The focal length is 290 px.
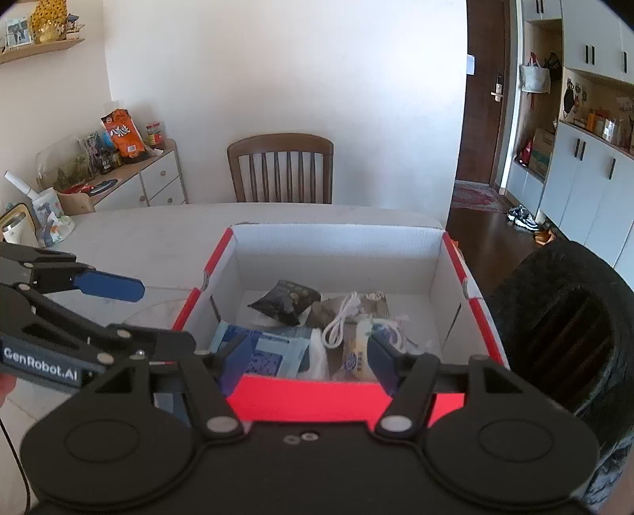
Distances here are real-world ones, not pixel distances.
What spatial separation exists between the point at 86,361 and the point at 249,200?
1.304 meters

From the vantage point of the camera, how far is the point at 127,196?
2.997ft

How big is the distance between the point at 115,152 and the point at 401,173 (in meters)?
1.285

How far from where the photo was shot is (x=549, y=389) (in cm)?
50.0

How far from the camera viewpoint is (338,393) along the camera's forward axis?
19.9 centimetres

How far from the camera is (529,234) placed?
1.957 metres

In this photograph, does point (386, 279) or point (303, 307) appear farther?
point (386, 279)

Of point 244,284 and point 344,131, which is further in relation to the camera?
point 344,131

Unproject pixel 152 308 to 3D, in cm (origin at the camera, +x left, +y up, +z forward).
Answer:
(24.6, -5.9, 40.6)

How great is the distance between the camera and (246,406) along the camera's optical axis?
23.7 centimetres

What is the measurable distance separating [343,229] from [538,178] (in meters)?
2.557

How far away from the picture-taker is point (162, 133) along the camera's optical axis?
1.167m

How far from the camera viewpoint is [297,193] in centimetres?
128.2

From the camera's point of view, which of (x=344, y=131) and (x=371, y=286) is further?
(x=344, y=131)

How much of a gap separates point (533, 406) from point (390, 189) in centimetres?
131.1

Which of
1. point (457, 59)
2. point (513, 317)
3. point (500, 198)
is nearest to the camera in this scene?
point (513, 317)

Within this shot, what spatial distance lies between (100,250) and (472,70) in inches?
120.85

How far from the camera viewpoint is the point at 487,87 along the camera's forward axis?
2.067 m

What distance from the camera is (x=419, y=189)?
1.247 meters

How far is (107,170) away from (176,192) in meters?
0.362

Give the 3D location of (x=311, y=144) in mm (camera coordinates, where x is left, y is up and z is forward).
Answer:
(1, 506, 1109)

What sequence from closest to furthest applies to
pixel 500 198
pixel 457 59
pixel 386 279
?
1. pixel 386 279
2. pixel 457 59
3. pixel 500 198

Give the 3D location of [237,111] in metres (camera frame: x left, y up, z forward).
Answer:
(0.317, 0.680, 1.103)
